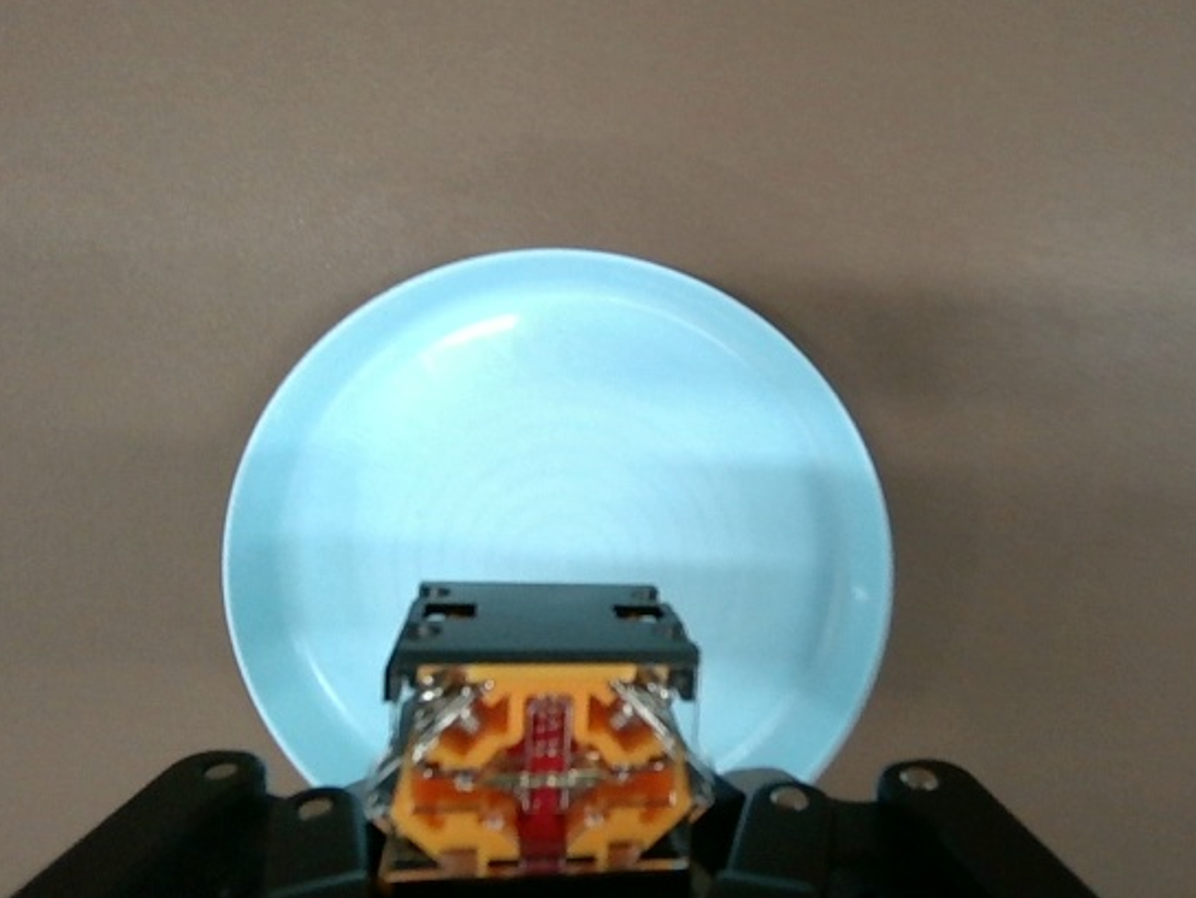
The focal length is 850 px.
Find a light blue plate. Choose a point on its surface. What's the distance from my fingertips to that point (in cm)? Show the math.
Where the fingertips would meet: at (607, 759), depth ≈ 16.4 cm
Light blue plate: at (545, 416), depth ≈ 24.0 cm
Forward = object depth - fingertip depth = 24.0 - 16.4 = 7.6 cm
Right of the fingertips ≈ -2.2 cm
Down from the fingertips ≈ -6.8 cm
Straight-line distance = √(forward² + right² + down²) = √(7.6² + (-2.2)² + (-6.8)²) = 10.4 cm
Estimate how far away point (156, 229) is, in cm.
23.7
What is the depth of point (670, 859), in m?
0.10
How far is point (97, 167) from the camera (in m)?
0.23
